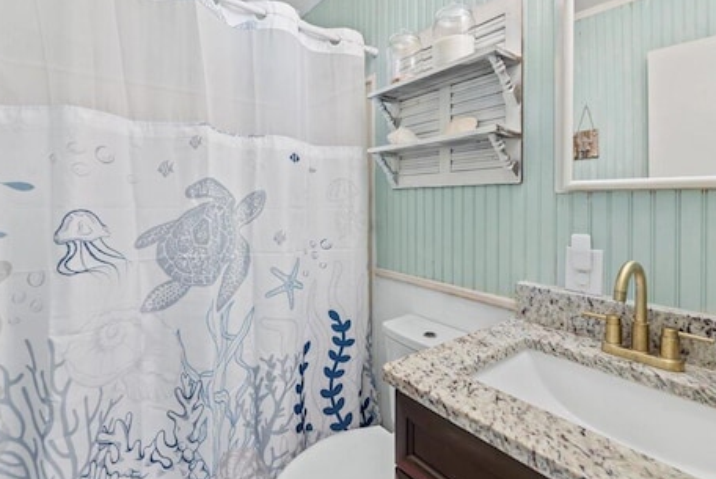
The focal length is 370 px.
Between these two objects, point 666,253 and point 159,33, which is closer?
point 666,253

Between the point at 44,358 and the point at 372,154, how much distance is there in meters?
1.30

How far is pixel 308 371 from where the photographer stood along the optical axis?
156cm

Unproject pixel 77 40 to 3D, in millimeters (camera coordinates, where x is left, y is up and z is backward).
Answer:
(793, 566, -1017)

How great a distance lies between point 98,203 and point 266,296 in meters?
0.63

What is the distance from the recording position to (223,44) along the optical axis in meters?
1.29

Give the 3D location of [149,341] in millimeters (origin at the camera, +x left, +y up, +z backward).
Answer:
(671, -324, -1218)

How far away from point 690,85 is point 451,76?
651 millimetres

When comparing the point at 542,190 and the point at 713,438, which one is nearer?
the point at 713,438

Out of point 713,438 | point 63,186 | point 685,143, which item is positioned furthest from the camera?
point 63,186

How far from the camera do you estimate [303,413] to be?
155 centimetres

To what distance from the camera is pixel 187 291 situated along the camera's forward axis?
1261mm

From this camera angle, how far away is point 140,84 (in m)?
1.15

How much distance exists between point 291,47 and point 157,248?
2.97ft

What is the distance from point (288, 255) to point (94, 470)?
862 mm

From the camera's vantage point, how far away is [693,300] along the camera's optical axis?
867 millimetres

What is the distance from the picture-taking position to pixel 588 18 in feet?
3.16

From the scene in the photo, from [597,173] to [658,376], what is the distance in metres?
0.49

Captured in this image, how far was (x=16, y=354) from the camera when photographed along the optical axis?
1.03 m

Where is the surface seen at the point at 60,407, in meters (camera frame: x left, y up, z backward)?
(0.83, -0.46, -1.06)

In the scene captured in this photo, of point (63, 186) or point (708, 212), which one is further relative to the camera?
point (63, 186)

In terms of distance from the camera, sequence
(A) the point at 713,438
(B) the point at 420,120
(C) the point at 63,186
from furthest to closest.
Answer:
1. (B) the point at 420,120
2. (C) the point at 63,186
3. (A) the point at 713,438

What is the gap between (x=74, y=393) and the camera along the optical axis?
108 centimetres
